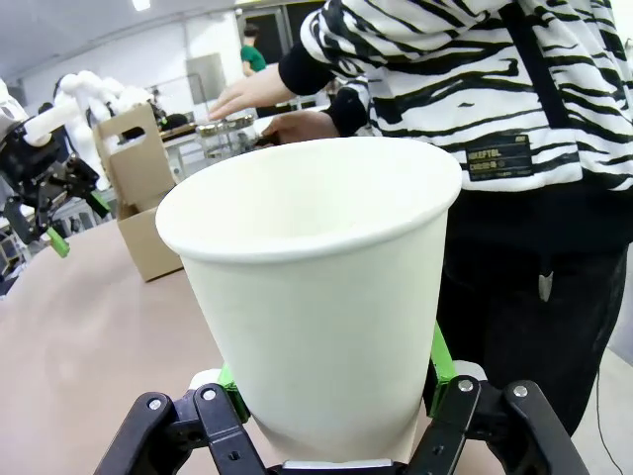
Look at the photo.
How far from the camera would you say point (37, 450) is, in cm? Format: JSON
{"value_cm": 20.9}
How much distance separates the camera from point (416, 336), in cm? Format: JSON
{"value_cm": 8.7}
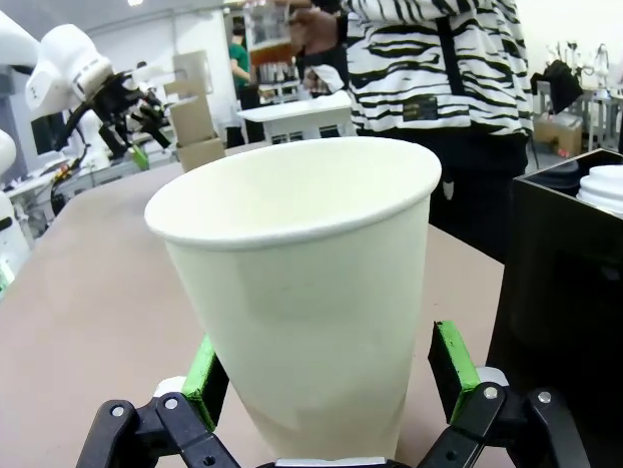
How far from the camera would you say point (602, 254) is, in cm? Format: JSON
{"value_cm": 10.5}
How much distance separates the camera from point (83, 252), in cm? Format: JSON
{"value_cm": 50.8}
